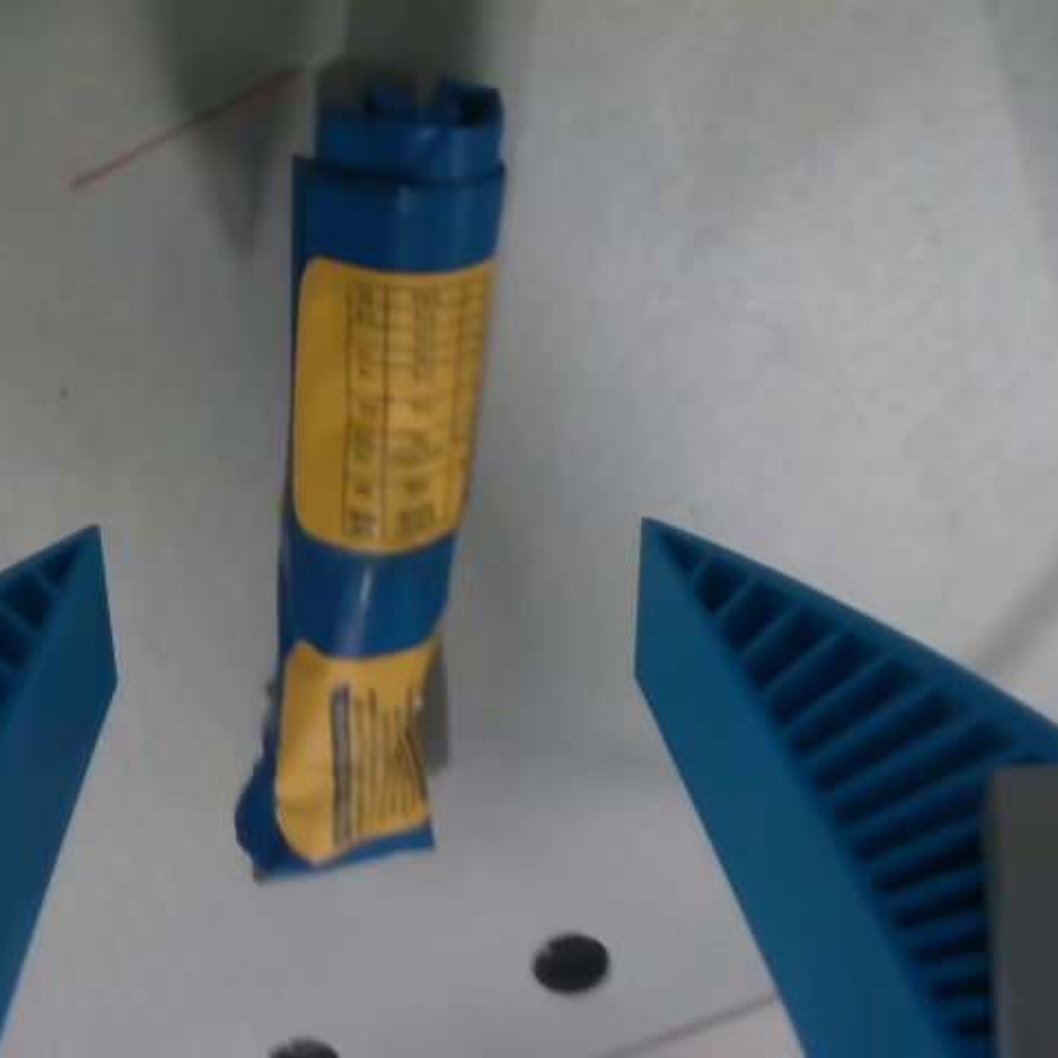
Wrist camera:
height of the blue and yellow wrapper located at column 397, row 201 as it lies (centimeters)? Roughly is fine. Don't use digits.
Four centimetres
